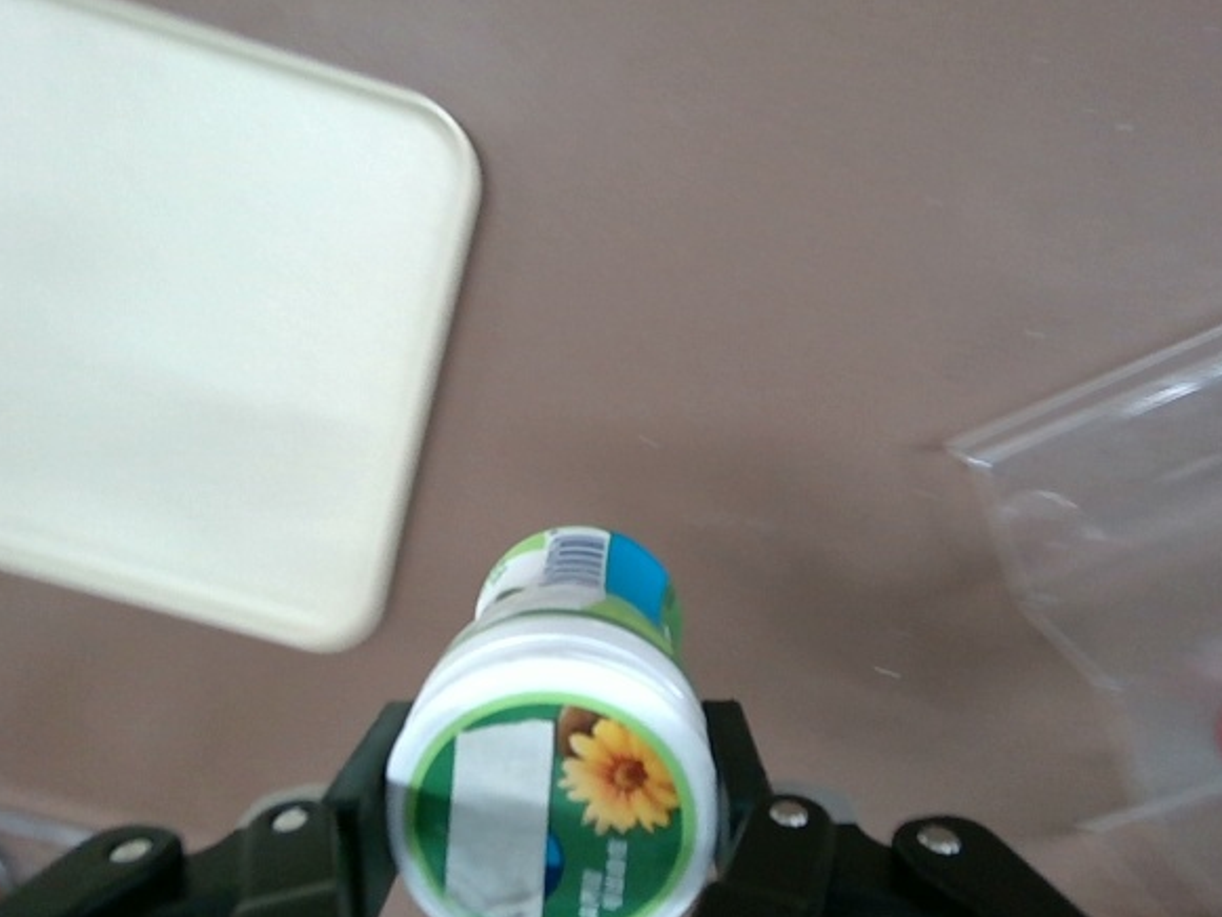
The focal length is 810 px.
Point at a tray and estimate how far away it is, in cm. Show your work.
Location: (163, 301)
Edges: (84, 589), (216, 32)
Span in the image = sqrt((216 - 84)^2 + (589 - 32)^2) = 572 px
Real span ≈ 27.5 cm
Depth = focal length * real span / span in the image = 810 * 27.5 / 572 = 38.9 cm
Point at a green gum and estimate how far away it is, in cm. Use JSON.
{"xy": [558, 783], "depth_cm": 12.7}
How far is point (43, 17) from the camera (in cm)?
34.5
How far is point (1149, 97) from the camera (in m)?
0.352
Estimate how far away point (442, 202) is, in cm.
36.2
